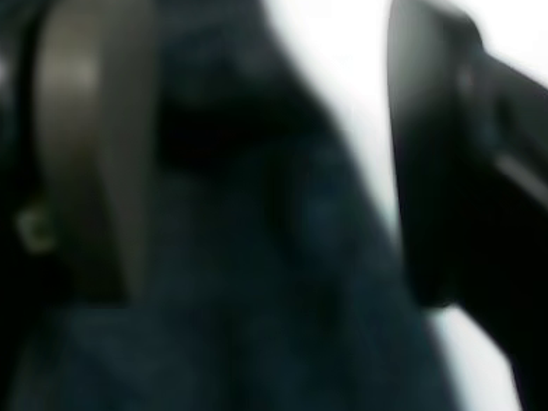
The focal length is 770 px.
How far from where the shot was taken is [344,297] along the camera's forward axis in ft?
0.436

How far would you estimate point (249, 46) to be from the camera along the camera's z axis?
137mm

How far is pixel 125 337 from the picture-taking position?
0.132 metres

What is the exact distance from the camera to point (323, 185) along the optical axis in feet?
0.441

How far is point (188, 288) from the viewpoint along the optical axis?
134 millimetres

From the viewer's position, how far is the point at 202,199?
13.6 centimetres

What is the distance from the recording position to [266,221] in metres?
0.135

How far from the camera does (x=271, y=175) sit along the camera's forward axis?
0.135m

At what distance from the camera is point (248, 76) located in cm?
13.5
